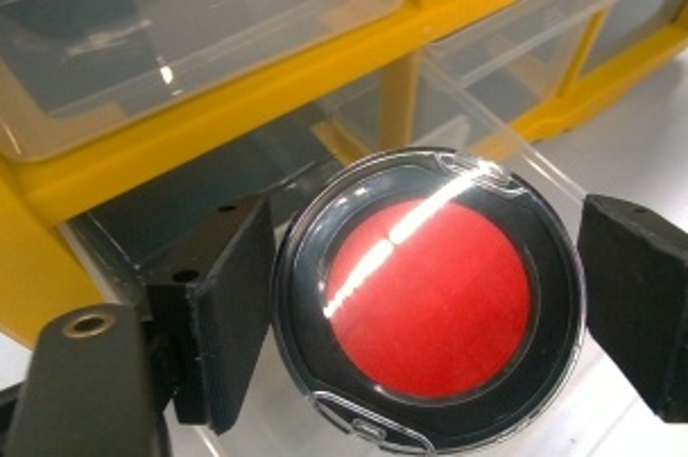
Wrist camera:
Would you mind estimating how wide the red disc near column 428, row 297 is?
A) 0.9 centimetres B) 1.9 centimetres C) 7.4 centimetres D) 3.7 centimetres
D

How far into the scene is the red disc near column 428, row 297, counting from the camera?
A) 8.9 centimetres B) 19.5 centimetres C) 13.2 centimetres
A

